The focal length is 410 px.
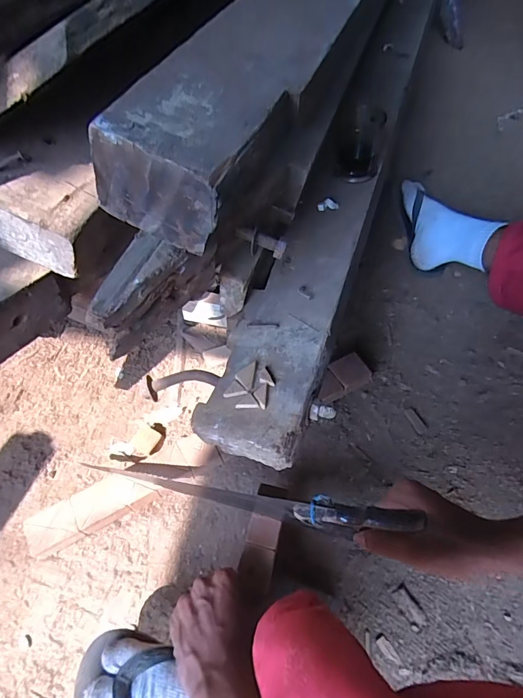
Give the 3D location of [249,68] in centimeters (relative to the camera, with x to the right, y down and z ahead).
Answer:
(-1.1, -25.3, 37.1)

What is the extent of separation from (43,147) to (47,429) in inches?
17.66

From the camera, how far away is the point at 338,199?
0.615 metres

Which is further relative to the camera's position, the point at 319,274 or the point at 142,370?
the point at 142,370

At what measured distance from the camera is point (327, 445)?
2.171ft

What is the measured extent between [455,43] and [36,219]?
1.741 meters

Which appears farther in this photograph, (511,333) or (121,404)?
(511,333)

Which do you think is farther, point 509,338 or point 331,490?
point 509,338

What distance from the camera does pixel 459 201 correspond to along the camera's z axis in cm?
110.1

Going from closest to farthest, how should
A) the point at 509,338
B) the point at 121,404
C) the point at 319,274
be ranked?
the point at 319,274 → the point at 121,404 → the point at 509,338

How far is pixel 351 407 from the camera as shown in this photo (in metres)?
0.704

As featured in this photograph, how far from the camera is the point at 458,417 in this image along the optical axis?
697 mm

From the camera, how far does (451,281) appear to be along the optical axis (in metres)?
0.871

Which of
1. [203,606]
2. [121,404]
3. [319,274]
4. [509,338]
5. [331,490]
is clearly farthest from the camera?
[509,338]

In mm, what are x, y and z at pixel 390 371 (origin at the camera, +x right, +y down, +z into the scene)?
(236, 41, 750)

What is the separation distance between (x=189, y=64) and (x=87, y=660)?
1.908 ft

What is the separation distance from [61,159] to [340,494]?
1.861ft

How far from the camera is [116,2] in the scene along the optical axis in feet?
1.260

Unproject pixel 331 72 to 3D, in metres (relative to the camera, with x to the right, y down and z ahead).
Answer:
(0.081, -0.320, 0.477)

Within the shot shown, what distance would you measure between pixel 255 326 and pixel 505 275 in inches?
20.03

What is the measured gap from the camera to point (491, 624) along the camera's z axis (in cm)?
52.4

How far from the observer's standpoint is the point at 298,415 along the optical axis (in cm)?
41.5

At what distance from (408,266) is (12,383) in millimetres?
813
